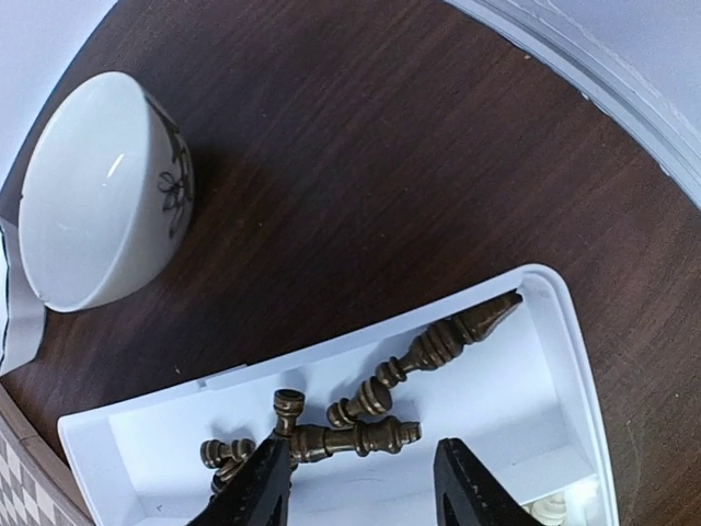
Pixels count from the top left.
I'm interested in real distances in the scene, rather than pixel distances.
Q: Distance between pixel [393, 489] and pixel [84, 168] please
No need to be exact. Don't use digits.
A: twenty-four centimetres
Q: Distance between pixel [548, 411] and pixel [181, 155] please
No need to be exact. Don't use digits.
A: nineteen centimetres
Q: Distance between pixel [438, 500] and pixel [193, 157] please
No need to be exact. Don't use digits.
A: twenty centimetres
Q: How far into the scene is pixel [193, 157], counting from the camera? No need to be exact. Don't use digits.
A: nineteen centimetres
Q: In this picture, how far from the camera is pixel [599, 83]? No need to be exact. Don't use digits.
A: sixteen centimetres
